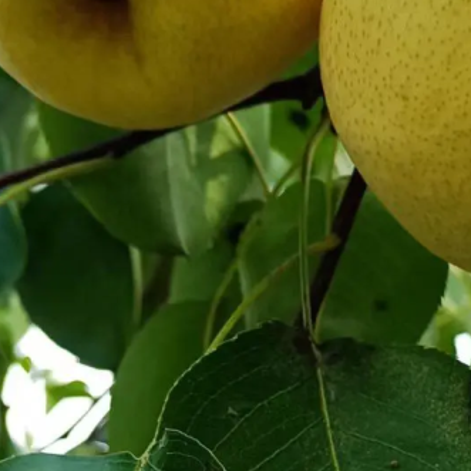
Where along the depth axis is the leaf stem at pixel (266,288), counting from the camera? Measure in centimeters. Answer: 35.8 centimeters
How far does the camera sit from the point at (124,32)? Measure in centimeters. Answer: 33.0 centimeters
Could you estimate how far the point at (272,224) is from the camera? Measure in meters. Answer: 0.374 meters
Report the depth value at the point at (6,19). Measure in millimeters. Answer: 329 millimeters
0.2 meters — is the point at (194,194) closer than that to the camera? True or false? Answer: false
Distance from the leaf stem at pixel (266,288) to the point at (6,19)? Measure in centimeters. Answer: 7.9 centimeters
